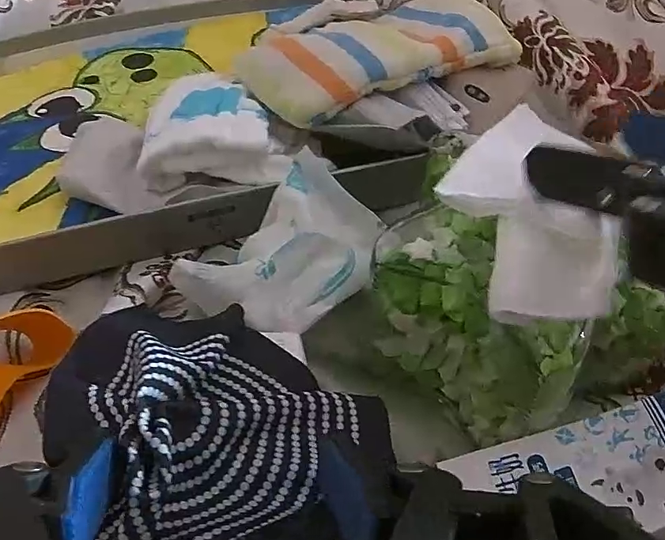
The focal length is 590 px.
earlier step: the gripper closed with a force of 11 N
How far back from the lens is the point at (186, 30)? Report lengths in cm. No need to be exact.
43
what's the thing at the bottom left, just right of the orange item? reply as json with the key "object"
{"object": "dark cloth item with rows of white dots"}
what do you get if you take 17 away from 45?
45 minus 17 is 28.
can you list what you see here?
there's a shallow box with a cartoon picture in it, a folded striped cloth, some crumpled white items, a clear container of green pieces, a dark dotted cloth, something orange and a black gripper.
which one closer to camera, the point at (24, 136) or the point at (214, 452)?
point at (214, 452)
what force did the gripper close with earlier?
11 N
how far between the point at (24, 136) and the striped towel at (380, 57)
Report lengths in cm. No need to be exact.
23
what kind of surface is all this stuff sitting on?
it's all lying on a pale fabric with a dark red and brown floral pattern.
